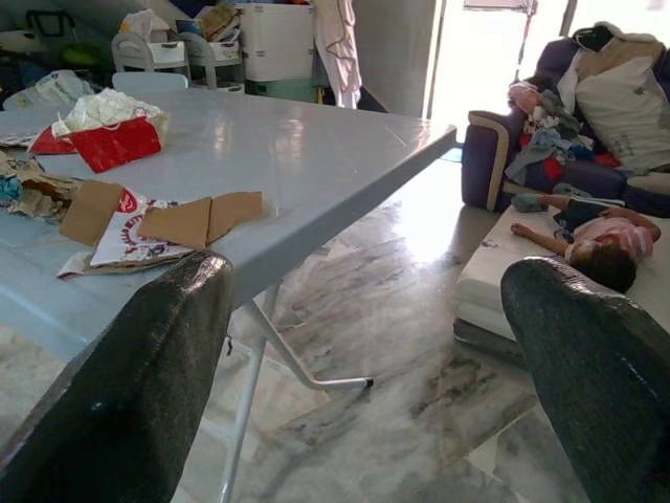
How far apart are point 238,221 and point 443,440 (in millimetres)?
852

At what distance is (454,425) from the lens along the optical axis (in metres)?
1.033

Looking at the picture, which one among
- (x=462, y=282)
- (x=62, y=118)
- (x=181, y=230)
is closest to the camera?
(x=181, y=230)

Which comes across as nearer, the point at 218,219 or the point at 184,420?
the point at 184,420

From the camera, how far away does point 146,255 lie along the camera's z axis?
31.7cm

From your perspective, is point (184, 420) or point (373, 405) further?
point (373, 405)

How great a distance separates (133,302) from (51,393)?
0.019 meters

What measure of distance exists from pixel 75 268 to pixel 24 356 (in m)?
1.170

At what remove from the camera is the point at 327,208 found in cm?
41.9

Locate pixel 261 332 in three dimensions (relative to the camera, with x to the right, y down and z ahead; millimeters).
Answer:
(-136, 165, 802)

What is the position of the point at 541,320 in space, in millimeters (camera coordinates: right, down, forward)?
(42, 15, 85)

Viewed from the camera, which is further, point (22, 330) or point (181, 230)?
point (181, 230)

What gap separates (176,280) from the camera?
3.14 inches

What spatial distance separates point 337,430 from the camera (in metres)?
1.017

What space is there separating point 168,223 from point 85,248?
0.214 ft

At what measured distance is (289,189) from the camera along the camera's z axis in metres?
0.465

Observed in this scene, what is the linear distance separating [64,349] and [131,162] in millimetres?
342

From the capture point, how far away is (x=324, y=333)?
1.320 meters

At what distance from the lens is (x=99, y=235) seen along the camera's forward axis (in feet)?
1.143

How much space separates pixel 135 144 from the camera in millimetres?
549

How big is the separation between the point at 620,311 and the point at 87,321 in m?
0.276

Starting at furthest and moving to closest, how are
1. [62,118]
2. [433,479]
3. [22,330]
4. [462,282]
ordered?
1. [462,282]
2. [433,479]
3. [62,118]
4. [22,330]

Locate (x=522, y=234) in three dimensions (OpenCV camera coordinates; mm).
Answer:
(645, -36, 1445)
